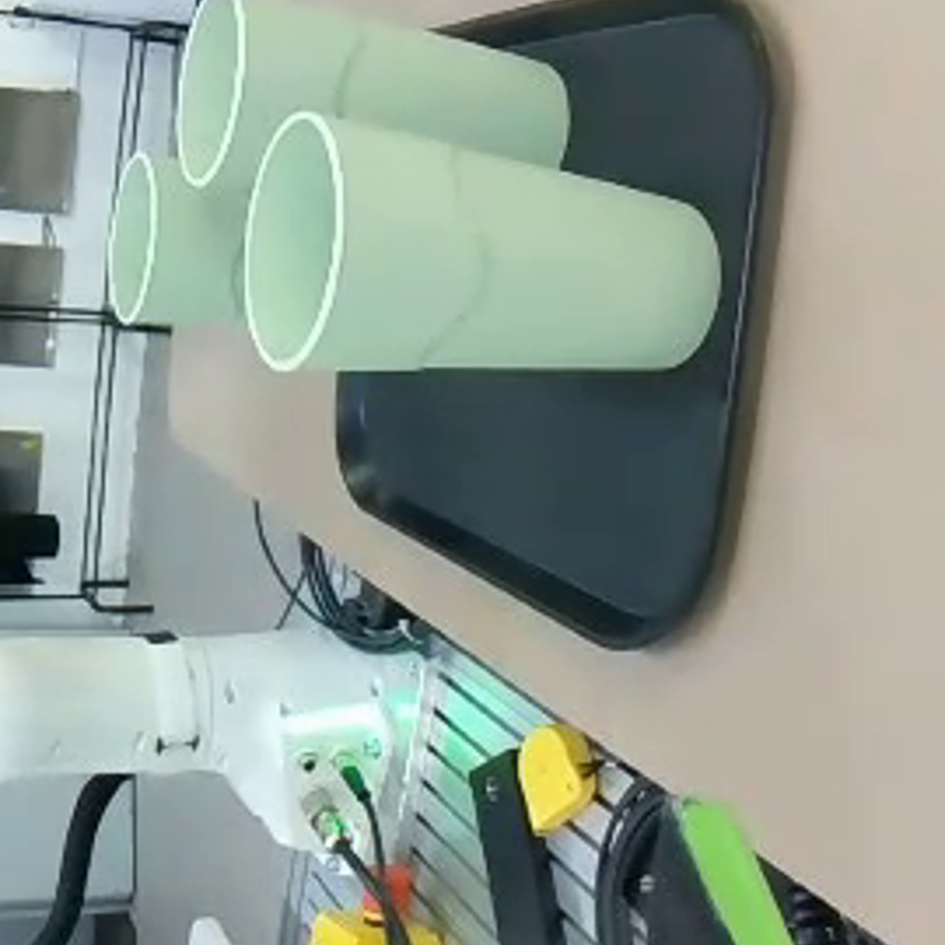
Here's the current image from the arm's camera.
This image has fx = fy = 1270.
How long is the cup located at <400, 250> at its longest point? Answer in centimeters.
17.0 cm

Before the grasp: does the cup located at <400, 250> fit within a 9 cm grip aperture? Return a boolean.
True

Distance of the cup located at <400, 250> from the lens? Answer in centimeters.
38.5 cm

Please report the distance between the lens and the black tray located at <572, 488>. Answer in centimeters.
53.2 cm

